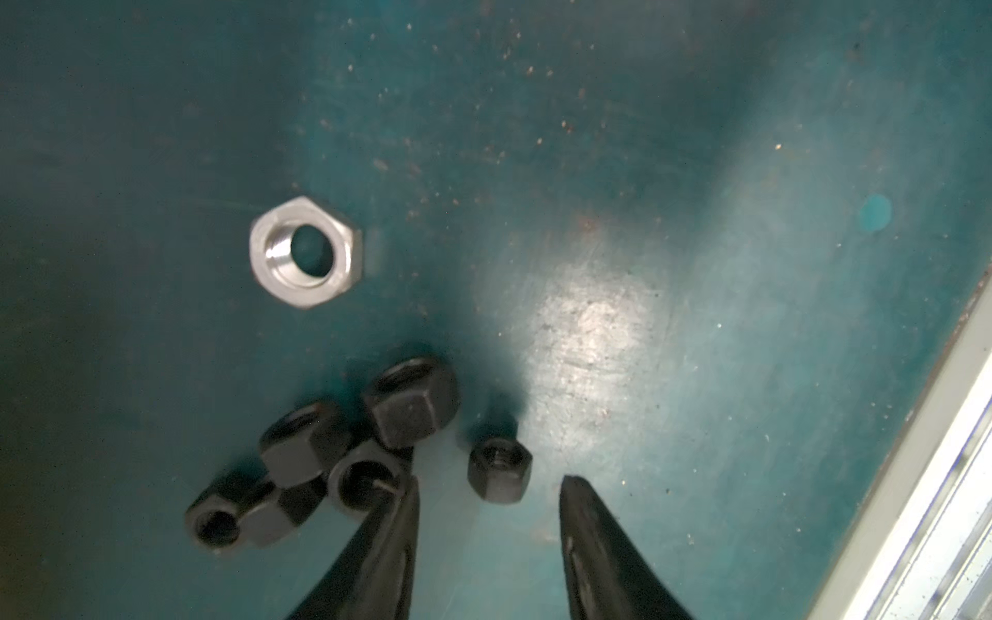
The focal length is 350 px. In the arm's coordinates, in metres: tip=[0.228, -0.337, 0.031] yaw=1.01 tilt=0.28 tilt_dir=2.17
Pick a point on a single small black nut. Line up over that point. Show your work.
Single small black nut: at (498, 470)
Going straight down, the gripper lands at: (489, 485)
Offset right in the image ≈ 0.002 m
Offset up in the image ≈ 0.004 m
Image right, in the arm's axes = (cos(yaw), sin(yaw)) = (cos(1.01), sin(1.01)) = (0.532, 0.847)
Image up, in the arm's axes = (-sin(yaw), cos(yaw)) = (-0.847, 0.532)
Move = offset right × image right + offset up × image up = 0.002 × (0.532, 0.847) + 0.004 × (-0.847, 0.532) = (-0.002, 0.004) m
New position = tip + move = (0.228, -0.337) + (-0.002, 0.004) = (0.226, -0.333) m
Length of the move = √((-0.002)² + 0.004²) = 0.004 m
Lined up before moving (within 0.02 m)? 0.004 < 0.02, so yes
